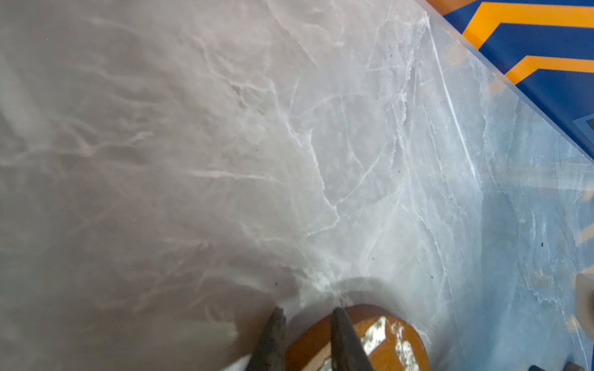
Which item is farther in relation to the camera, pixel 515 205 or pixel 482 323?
pixel 515 205

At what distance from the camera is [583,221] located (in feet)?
1.169

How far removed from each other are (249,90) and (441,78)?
119 millimetres

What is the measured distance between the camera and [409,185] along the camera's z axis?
13.8 centimetres

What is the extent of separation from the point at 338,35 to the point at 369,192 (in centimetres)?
6.5

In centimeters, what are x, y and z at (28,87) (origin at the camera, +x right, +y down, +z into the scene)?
(-6.0, -2.1, 6.1)

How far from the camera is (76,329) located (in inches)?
2.76

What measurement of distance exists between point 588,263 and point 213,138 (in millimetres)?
569

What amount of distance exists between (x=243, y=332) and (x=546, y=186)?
1.062ft

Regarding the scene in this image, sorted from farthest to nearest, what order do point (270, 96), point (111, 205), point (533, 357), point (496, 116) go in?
point (533, 357), point (496, 116), point (270, 96), point (111, 205)

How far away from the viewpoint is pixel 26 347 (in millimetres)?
66

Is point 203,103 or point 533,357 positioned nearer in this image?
point 203,103

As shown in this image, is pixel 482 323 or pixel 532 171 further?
pixel 532 171

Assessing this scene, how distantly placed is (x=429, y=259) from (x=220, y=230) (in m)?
0.124

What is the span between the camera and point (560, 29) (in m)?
0.171

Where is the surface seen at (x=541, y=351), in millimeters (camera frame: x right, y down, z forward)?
(264, 167, 282)

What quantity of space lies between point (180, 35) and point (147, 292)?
0.226 feet

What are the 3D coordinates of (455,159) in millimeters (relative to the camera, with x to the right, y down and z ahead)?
(100, -15, 161)

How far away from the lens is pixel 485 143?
182mm

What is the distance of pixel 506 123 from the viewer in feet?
0.650

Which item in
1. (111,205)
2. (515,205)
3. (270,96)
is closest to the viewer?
(111,205)

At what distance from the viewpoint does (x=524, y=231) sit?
9.19 inches

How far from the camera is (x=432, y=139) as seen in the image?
5.75 inches
